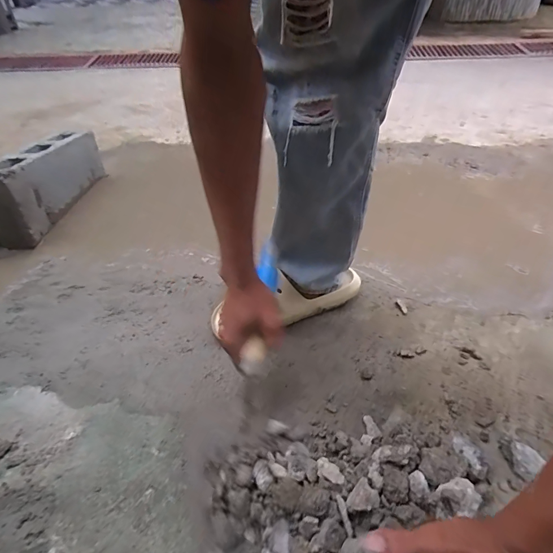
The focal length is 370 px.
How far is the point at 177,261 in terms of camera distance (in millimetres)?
771

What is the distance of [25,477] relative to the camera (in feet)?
1.42

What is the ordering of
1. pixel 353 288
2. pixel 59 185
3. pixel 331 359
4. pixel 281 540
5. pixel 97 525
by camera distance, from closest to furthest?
1. pixel 281 540
2. pixel 97 525
3. pixel 331 359
4. pixel 353 288
5. pixel 59 185

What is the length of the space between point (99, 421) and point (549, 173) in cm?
127.8

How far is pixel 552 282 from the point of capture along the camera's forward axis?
682 mm

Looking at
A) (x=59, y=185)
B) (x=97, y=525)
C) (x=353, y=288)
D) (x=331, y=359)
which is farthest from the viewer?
(x=59, y=185)

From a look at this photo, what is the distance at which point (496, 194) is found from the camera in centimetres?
99.8

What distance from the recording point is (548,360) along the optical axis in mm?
542

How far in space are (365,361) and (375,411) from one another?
0.267ft

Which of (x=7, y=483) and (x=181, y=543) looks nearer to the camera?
(x=181, y=543)

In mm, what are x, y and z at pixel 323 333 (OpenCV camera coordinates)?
(78, 96, 605)

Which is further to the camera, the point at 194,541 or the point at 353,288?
the point at 353,288

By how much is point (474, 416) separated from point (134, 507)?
432mm

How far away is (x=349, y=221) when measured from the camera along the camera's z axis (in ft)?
1.81

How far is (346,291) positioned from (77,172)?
2.609 feet

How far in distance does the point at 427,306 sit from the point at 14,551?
642 mm

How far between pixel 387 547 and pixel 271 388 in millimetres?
270

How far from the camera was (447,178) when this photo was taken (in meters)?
1.07

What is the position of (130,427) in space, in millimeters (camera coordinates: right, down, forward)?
(-194, 202, 482)

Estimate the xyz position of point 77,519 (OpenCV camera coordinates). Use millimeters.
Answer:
(-218, 267, 395)

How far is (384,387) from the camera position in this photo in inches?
20.38

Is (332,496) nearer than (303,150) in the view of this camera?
Yes

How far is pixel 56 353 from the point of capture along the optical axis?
23.16 inches
